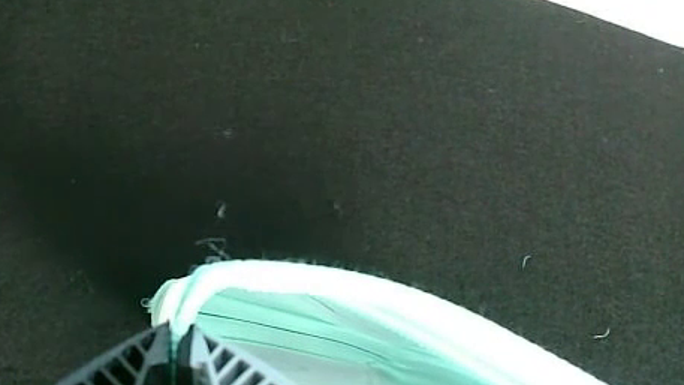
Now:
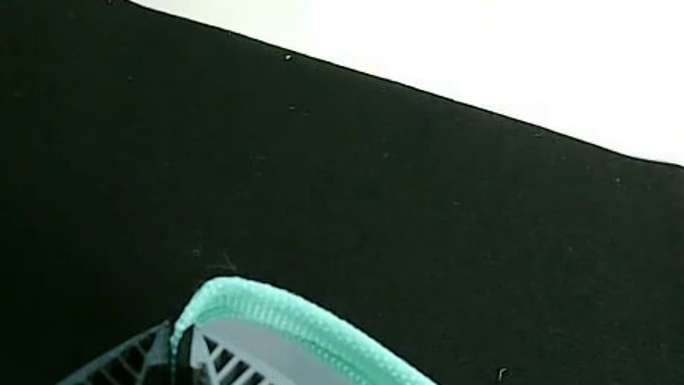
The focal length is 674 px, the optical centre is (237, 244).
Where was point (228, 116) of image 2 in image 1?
out of view
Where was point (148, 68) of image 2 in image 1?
out of view
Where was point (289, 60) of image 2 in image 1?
out of view
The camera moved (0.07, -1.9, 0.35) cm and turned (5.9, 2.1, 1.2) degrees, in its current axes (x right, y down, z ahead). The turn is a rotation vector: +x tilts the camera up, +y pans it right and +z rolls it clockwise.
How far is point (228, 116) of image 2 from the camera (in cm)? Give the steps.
Match in image 1: out of view, so can't triangulate
Depth by eye ≈ 28.5 cm
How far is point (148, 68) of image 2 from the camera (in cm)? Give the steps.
Match in image 1: out of view, so can't triangulate
Depth by eye ≈ 28.5 cm
